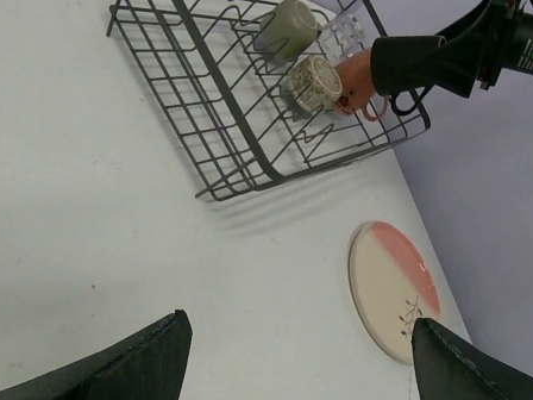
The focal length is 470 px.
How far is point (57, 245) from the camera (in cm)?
34.3
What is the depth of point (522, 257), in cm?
78.2
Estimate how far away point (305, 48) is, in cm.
61.0
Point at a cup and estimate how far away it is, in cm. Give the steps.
Pixel: (289, 27)
Edge pixels: (263, 52), (310, 9)
Size in the image = √((310 - 263)² + (52 - 9)²) = 64 px
Physical size ≈ 7.9 cm
Distance = focal length · physical size / size in the image = 470 · 7.9 / 64 = 58.0 cm
